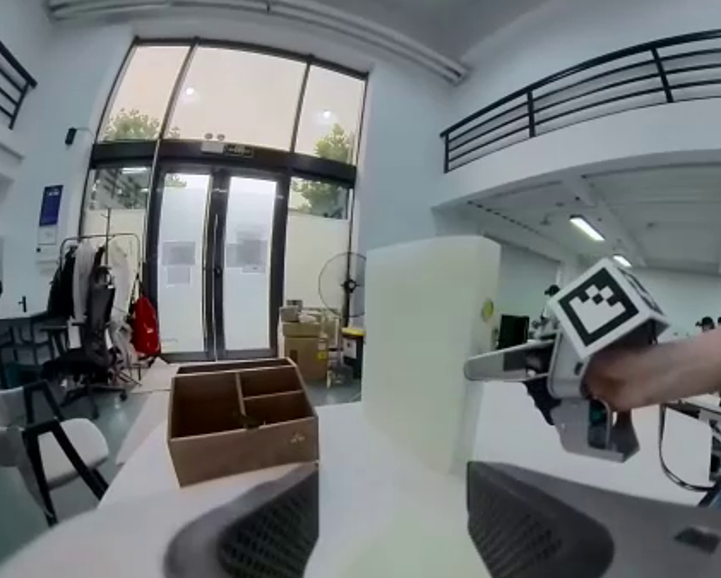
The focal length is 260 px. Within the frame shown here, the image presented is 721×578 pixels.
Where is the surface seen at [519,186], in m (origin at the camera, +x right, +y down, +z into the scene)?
(1.774, -1.254, 2.606)

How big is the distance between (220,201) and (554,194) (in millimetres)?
4258

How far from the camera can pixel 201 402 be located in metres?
0.333

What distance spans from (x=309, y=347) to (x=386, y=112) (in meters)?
3.422

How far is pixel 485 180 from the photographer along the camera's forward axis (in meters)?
2.903

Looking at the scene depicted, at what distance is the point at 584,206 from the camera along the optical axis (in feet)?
9.466

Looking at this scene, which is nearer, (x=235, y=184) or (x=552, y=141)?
(x=552, y=141)

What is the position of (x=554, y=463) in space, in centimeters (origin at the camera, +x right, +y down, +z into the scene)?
(29.4, 25.9, 26.8)

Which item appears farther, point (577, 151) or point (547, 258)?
point (547, 258)

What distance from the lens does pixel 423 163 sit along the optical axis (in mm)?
3739

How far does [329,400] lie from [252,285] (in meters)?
1.784

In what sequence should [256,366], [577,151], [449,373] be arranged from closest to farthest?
1. [449,373]
2. [256,366]
3. [577,151]

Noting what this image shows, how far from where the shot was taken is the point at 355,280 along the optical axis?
338.1cm

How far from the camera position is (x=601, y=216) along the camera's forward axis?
290.5 centimetres

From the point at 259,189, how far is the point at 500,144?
3061 mm

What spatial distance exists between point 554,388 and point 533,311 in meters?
5.952

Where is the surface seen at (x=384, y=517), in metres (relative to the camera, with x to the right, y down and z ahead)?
(0.019, 0.244, 0.211)

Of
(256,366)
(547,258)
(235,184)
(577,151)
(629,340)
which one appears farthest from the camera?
(547,258)

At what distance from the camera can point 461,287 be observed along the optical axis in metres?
0.293

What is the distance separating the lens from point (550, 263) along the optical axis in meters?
5.069

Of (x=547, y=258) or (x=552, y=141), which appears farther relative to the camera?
(x=547, y=258)

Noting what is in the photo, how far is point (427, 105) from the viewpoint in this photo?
374.6 cm

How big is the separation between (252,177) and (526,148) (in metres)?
3.171
